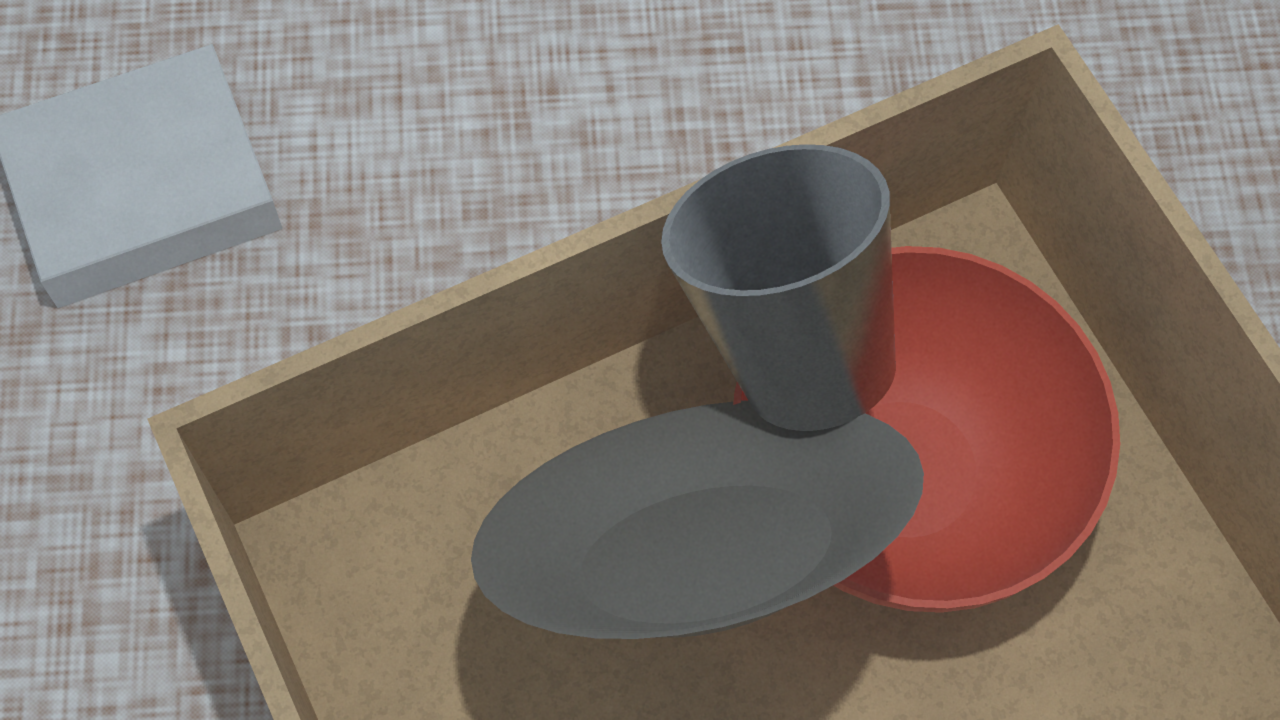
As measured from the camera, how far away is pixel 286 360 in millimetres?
699

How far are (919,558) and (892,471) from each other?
11.7 centimetres

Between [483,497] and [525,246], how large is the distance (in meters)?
0.125

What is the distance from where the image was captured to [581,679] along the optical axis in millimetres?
772

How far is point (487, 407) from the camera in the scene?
32.06 inches

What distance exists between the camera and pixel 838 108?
88.5 centimetres

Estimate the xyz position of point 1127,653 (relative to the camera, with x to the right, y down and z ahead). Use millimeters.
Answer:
(207, 124, 780)

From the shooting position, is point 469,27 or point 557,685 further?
point 469,27

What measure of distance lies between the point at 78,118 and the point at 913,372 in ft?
1.302

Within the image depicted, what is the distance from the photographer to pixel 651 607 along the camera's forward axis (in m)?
0.661

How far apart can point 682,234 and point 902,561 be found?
7.18 inches

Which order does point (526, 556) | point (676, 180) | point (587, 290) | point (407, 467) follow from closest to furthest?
point (526, 556) < point (587, 290) < point (407, 467) < point (676, 180)

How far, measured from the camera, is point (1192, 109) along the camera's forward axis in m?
0.888

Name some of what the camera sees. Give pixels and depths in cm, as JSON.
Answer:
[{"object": "cup", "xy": [783, 238], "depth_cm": 73.9}]

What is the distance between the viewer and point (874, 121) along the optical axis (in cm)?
74.4

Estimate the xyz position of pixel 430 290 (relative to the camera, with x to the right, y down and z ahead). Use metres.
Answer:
(-0.096, -0.032, 0.844)

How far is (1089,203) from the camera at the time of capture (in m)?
0.787

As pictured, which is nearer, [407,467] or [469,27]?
[407,467]
